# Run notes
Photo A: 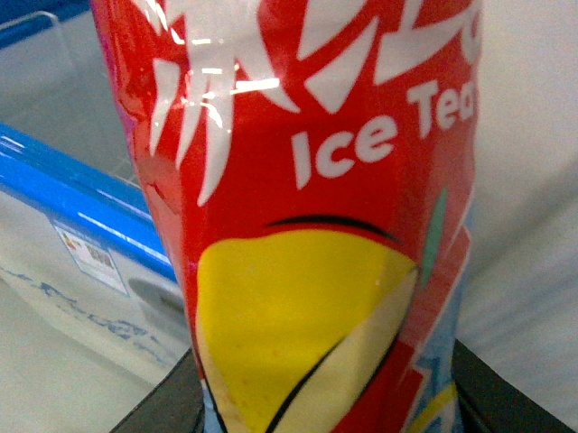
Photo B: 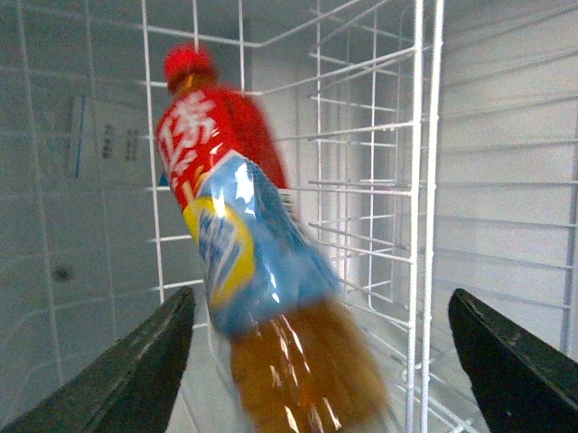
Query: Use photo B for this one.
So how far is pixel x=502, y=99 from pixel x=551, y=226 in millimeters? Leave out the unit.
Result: 138
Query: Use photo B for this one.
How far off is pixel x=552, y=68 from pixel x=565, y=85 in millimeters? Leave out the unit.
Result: 21
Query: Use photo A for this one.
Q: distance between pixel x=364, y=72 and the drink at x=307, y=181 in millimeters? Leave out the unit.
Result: 21
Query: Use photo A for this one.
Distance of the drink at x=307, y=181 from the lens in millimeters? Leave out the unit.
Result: 60
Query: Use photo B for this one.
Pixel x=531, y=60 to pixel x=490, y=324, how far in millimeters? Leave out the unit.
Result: 365
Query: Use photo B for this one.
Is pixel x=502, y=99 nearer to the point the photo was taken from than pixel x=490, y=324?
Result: Nope.
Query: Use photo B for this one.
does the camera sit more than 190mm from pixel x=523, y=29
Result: Yep.
